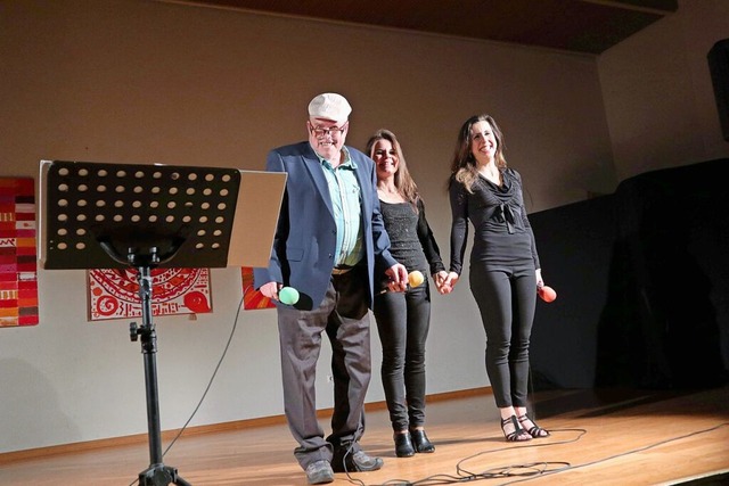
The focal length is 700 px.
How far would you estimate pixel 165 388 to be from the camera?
4.90 metres

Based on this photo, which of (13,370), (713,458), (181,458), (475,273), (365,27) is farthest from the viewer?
(365,27)

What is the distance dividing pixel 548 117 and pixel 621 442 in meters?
4.66

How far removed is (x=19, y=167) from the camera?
15.7ft

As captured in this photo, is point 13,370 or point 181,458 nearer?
point 181,458

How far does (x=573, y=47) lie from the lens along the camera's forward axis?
6832 millimetres

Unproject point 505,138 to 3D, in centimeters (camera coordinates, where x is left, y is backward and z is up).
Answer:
(-132, -652, 98)

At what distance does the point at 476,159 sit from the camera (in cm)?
310

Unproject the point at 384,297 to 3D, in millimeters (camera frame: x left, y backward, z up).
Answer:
(-78, -2729, -214)

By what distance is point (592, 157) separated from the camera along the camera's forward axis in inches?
270

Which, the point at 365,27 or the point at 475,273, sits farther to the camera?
the point at 365,27

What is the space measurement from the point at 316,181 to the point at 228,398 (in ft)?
10.3

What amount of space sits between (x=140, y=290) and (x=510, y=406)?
1685mm

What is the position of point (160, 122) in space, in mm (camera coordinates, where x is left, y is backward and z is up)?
(1538, -5238, 908)

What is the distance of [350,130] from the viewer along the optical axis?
19.4 ft

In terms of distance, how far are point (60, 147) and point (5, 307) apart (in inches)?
46.4

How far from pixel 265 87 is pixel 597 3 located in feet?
9.61

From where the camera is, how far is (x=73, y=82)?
5.04 m

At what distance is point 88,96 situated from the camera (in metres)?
5.07

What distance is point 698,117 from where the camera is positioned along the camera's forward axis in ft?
19.8

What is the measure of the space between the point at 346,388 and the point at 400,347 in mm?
366

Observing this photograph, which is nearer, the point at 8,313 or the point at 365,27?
the point at 8,313

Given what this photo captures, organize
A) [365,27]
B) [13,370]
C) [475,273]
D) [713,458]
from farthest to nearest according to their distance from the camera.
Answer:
1. [365,27]
2. [13,370]
3. [475,273]
4. [713,458]
